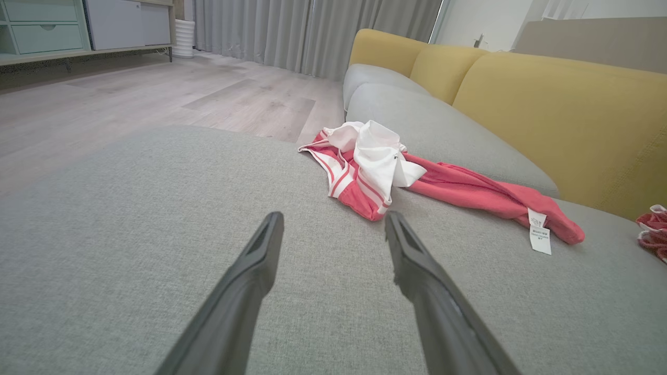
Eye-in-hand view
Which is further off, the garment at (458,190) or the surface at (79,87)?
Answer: That's the surface at (79,87).
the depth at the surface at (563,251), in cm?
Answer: About 30.7 centimeters.
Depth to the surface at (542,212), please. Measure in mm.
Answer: Estimated at 327 millimeters.
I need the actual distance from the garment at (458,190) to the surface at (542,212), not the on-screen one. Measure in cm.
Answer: I get 10.7 centimeters.
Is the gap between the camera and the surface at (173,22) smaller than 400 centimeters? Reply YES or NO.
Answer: YES
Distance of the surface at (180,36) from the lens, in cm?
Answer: Around 262.6 centimeters.
